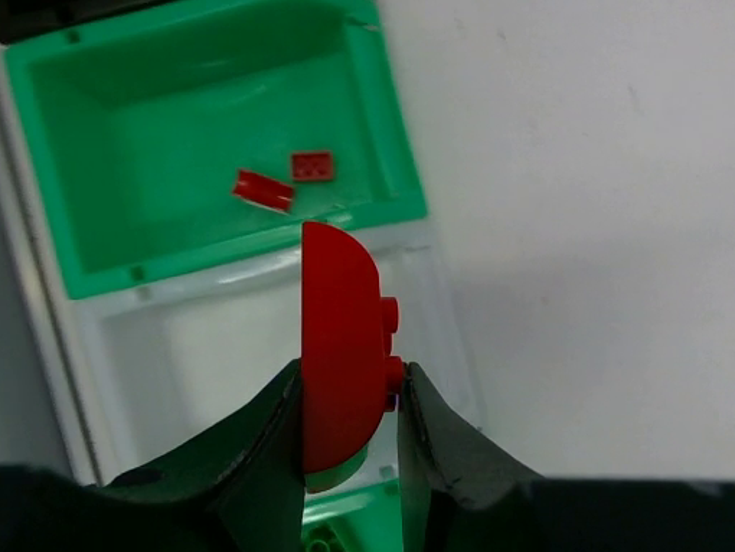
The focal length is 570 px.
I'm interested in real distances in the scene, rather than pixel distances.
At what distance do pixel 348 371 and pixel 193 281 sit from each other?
156 mm

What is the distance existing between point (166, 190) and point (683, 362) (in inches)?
13.14

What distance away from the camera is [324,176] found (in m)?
0.332

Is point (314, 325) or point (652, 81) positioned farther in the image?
point (652, 81)

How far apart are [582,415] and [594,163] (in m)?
0.156

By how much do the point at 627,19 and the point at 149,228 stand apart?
1.025 ft

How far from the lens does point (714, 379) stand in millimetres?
345

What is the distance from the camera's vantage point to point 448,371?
0.998 ft

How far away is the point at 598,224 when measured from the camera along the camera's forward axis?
13.51 inches

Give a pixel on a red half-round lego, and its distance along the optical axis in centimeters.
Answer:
[343,332], 13.4 centimeters

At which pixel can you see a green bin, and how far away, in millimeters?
(394, 141), 302 millimeters

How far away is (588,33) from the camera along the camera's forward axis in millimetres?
341

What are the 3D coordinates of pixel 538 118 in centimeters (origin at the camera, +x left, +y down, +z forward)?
(-10.3, -9.4, 34.2)

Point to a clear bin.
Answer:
(242, 336)

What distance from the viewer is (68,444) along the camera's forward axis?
358 mm

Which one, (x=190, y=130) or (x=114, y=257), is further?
(x=190, y=130)

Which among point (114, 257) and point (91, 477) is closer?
point (114, 257)

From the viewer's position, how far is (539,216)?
0.343 m

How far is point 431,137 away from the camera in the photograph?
342 millimetres

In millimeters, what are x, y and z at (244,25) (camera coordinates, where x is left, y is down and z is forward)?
(60, -122, 280)
